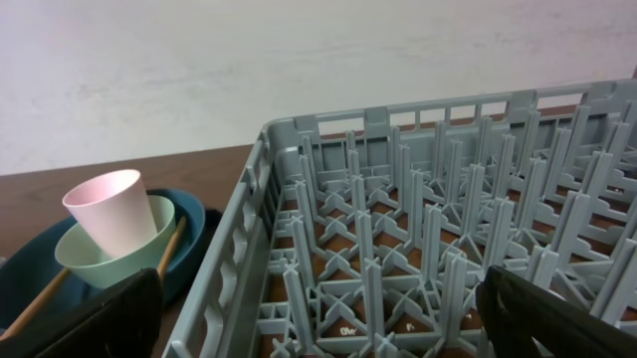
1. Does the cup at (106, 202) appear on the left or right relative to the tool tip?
Left.
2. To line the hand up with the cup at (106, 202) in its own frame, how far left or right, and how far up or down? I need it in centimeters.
Left by 20.4 cm, down by 8.0 cm.
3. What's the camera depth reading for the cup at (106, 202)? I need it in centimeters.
31.1 cm.
